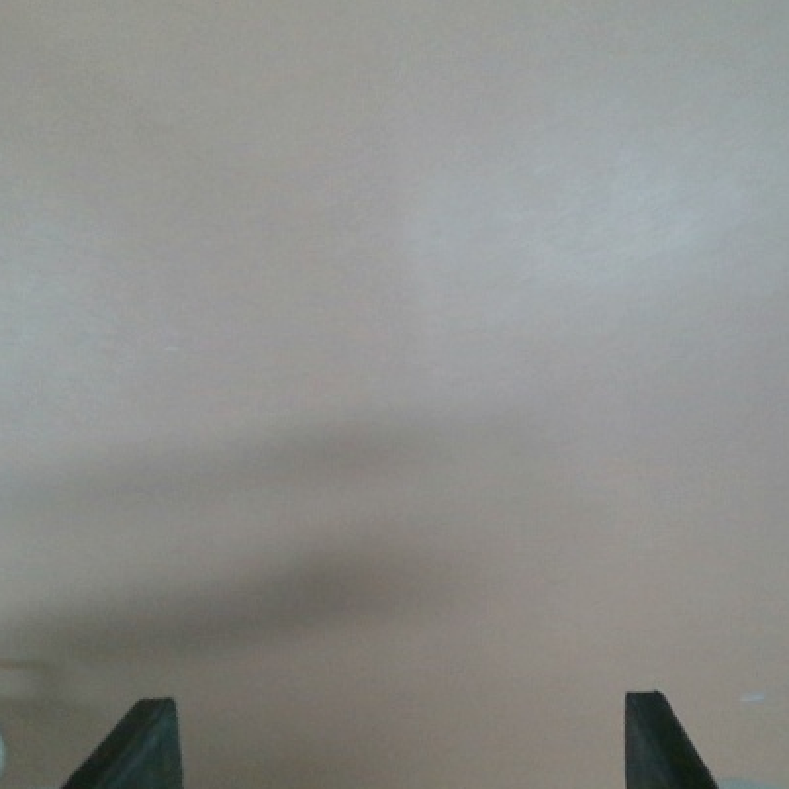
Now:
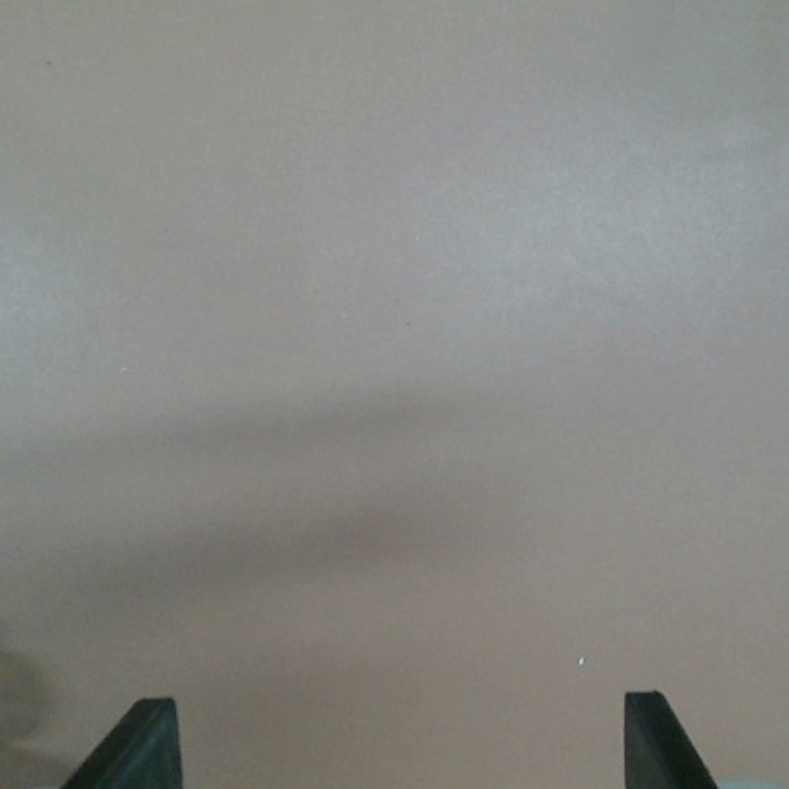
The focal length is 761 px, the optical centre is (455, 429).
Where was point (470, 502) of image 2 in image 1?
[613, 504]
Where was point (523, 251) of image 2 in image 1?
[678, 185]
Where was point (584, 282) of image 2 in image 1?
[755, 222]
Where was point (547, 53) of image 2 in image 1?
out of view
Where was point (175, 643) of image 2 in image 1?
[242, 693]
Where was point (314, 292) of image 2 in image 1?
[414, 245]
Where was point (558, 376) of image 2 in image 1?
[723, 342]
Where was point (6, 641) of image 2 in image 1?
[33, 696]
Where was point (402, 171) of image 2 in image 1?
[524, 88]
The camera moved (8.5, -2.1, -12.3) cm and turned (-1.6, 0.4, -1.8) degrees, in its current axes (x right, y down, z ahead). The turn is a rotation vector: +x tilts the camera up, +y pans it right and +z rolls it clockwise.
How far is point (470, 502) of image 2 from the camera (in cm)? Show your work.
Same point in image 1: (613, 504)
Lens distortion: small
Corrected for the turn = (613, 504) rotated by (1.6, -0.4, 1.8) degrees = (605, 487)
Shift in x = 605 - 470 = 135 px
Pixels from centre = 605 - 455 = 150 px
Depth = (focal length * move right - pixels from centre * move ahead) / shift = (761 * 8.5 - 150 * (-12.3)) / 135 = (6468.5 - (-1845)) / 135 = 8313.5 / 135 = 61.6 cm
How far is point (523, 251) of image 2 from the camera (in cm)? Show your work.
Same point in image 1: (678, 185)
Lens distortion: small
Corrected for the turn = (678, 185) rotated by (1.6, -0.4, 1.8) degrees = (682, 169)
Shift in x = 682 - 523 = 159 px
Pixels from centre = 682 - 455 = 227 px
Depth = (focal length * move right - pixels from centre * move ahead) / shift = (761 * 8.5 - 227 * (-12.3)) / 159 = (6468.5 - (-2792.1)) / 159 = 9260.6 / 159 = 58.2 cm
